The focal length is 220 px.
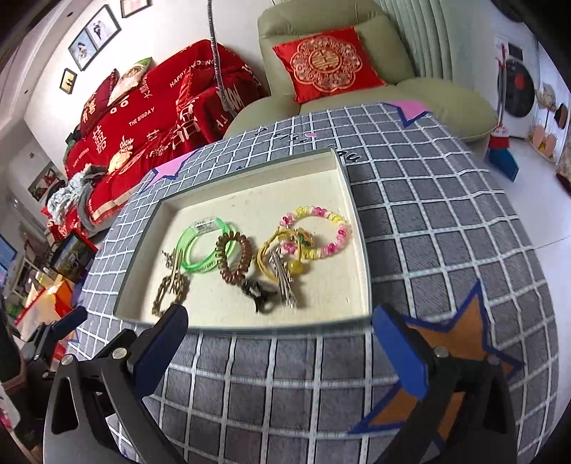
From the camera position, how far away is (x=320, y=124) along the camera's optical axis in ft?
1.223

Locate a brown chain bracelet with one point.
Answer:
(167,293)

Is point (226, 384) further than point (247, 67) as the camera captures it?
No

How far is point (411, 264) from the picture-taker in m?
0.171

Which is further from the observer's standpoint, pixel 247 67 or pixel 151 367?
pixel 247 67

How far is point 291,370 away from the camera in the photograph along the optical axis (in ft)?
0.507

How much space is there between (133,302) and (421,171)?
0.420 meters

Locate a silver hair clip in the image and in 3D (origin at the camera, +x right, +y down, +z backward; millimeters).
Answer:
(283,278), at (4, 31, -194)

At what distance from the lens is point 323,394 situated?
0.444 ft

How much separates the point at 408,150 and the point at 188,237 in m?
0.336

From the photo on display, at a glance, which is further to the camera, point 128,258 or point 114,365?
point 128,258

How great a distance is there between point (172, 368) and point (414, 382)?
0.721 ft

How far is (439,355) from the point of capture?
58 mm

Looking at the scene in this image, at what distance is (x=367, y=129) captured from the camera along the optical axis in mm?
321

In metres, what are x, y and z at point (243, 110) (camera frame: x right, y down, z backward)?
(-0.139, -0.520, -0.738)

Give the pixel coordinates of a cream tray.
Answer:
(348,201)

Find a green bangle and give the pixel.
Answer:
(203, 246)

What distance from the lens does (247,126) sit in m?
0.639

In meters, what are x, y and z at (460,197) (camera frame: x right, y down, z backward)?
(0.214, -0.055, -0.189)

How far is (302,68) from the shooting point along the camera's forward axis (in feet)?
2.360

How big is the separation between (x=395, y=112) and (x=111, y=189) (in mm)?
1604

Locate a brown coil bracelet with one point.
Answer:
(233, 259)
